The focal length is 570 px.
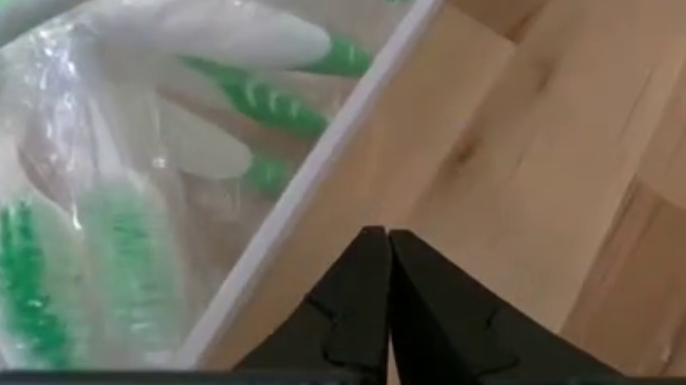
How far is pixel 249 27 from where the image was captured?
139mm

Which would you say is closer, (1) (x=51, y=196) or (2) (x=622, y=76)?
(1) (x=51, y=196)

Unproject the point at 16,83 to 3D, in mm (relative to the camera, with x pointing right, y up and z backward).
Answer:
(-75, 25, -127)

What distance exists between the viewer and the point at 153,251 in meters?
0.119

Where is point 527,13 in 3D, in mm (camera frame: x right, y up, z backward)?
(56, 54, -169)

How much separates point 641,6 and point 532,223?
0.295 feet

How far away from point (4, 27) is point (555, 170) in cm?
13.9

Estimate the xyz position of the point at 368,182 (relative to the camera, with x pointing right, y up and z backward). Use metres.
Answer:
(0.006, 0.002, -0.139)

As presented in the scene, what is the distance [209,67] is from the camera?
0.449ft

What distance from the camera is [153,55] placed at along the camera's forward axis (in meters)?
0.134

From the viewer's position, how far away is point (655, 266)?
142 millimetres

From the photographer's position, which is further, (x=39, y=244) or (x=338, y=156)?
(x=338, y=156)

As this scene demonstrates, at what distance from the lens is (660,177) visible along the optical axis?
15.3 cm

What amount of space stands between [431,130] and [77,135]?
85 mm

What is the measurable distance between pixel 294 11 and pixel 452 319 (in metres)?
0.103

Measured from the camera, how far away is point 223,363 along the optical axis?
117 millimetres

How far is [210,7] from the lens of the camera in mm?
140

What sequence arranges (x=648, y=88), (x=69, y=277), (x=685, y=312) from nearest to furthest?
1. (x=69, y=277)
2. (x=685, y=312)
3. (x=648, y=88)

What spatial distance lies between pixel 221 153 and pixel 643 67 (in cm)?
12.6

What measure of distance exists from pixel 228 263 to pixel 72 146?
1.71 inches

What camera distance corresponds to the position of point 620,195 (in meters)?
0.149

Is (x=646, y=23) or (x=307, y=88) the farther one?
(x=646, y=23)

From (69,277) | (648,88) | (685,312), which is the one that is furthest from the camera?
(648,88)
